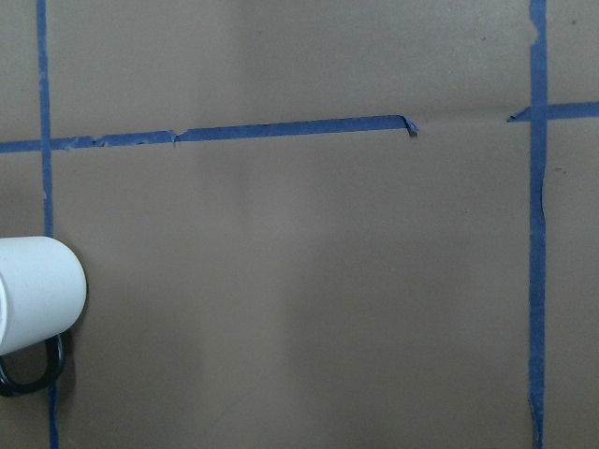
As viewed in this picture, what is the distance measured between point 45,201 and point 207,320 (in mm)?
183

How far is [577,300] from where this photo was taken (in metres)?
0.286

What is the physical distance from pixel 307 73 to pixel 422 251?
0.156 meters

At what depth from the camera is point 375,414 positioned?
0.320 metres

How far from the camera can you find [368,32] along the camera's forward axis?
31.3cm

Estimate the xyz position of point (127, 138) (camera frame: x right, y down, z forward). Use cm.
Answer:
(-14.5, -7.1, 36.2)

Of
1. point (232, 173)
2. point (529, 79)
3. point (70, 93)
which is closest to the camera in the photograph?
point (529, 79)

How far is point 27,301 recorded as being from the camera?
0.312m

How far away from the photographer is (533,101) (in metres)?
0.289

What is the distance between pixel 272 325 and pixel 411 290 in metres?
0.109

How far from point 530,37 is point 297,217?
201mm

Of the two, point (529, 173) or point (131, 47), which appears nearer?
point (529, 173)

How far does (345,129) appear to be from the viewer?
1.046 ft

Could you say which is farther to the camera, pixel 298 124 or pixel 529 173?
pixel 298 124

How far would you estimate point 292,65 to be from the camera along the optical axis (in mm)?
327

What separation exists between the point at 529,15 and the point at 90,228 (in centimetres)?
37.4

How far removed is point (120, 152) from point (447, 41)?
0.270m

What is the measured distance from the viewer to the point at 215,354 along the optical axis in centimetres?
34.9

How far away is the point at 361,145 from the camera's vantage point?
1.038 ft

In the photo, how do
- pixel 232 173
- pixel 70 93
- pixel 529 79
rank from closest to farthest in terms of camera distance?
1. pixel 529 79
2. pixel 232 173
3. pixel 70 93

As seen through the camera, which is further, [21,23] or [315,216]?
[21,23]

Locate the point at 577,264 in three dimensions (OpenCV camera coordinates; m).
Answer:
(0.183, 0.027, 0.286)

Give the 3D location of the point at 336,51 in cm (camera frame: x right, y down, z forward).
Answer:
(2.6, -12.6, 31.9)
